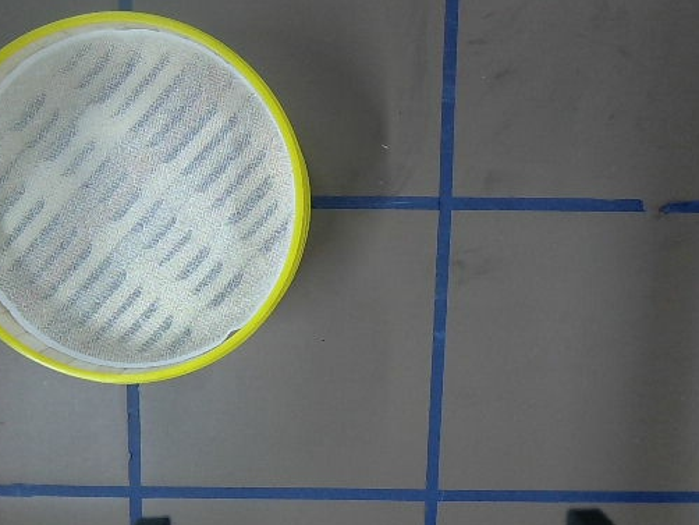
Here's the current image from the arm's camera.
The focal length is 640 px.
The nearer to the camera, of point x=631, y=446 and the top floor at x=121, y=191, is the top floor at x=121, y=191.
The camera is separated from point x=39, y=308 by 0.408 meters.
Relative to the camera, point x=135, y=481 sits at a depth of 0.517 meters.
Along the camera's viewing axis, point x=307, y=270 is 0.502 meters out.
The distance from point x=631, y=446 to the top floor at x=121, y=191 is 0.441 meters.
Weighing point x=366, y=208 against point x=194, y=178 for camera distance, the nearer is point x=194, y=178.
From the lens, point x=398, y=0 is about 0.482 meters away.
